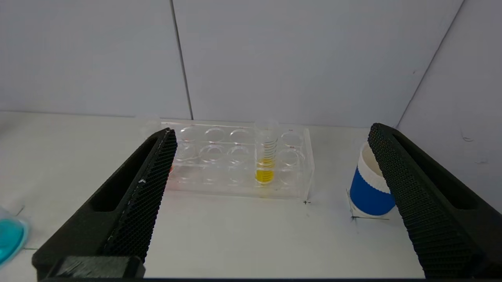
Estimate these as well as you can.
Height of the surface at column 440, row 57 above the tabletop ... 14.9 centimetres
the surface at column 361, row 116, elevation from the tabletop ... 2.4 centimetres
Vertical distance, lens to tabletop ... 31.0 centimetres
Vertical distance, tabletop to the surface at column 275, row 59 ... 13.0 centimetres
